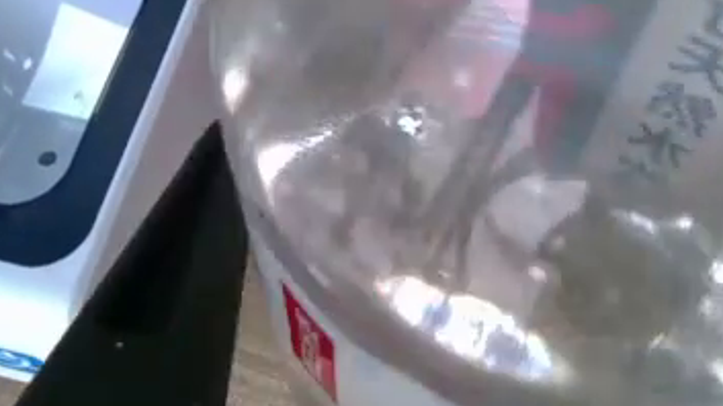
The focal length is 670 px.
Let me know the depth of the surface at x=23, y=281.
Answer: 0.126 m
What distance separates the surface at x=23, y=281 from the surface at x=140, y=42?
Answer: 0.054 m
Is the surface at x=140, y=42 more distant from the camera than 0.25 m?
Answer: nope
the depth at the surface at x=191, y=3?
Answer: 0.146 m
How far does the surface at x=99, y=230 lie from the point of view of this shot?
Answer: 0.129 m
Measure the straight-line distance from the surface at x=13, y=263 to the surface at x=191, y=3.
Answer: 0.065 m
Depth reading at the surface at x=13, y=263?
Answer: 0.127 m
